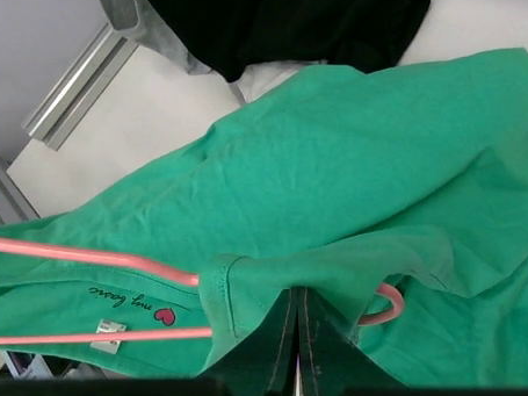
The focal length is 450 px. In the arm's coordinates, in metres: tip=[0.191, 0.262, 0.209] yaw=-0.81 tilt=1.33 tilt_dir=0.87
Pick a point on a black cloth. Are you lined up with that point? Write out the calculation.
Black cloth: pixel (244, 15)
Spot straight below the gripper: (296, 302)
Offset right in the picture ≈ -0.082 m
Offset up in the picture ≈ 0.265 m
Picture right, in the arm's axes = (cos(yaw), sin(yaw)) = (cos(-0.81), sin(-0.81)) = (0.689, -0.724)
Picture up, in the arm's axes = (-sin(yaw), cos(yaw)) = (0.724, 0.689)
Move = offset right · picture right + offset up · picture up = -0.082 · (0.689, -0.724) + 0.265 · (0.724, 0.689) = (0.135, 0.242) m
Target = tip + move = (0.191, 0.262) + (0.135, 0.242) = (0.326, 0.504) m
Distance to move = √(0.135² + 0.242²) = 0.277 m
Lined up (within 0.02 m)? 0.277 ≥ 0.02, so no
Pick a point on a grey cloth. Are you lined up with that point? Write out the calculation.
Grey cloth: pixel (132, 16)
Spot straight below the gripper: (296, 302)
Offset right in the picture ≈ -0.232 m
Offset up in the picture ≈ 0.360 m
Picture right, in the arm's axes = (cos(yaw), sin(yaw)) = (cos(-0.81), sin(-0.81)) = (0.689, -0.724)
Picture up, in the arm's axes = (-sin(yaw), cos(yaw)) = (0.724, 0.689)
Move = offset right · picture right + offset up · picture up = -0.232 · (0.689, -0.724) + 0.360 · (0.724, 0.689) = (0.101, 0.416) m
Target = tip + move = (0.191, 0.262) + (0.101, 0.416) = (0.292, 0.678) m
Distance to move = √(0.101² + 0.416²) = 0.428 m
Lined up (within 0.02 m)? 0.428 ≥ 0.02, so no
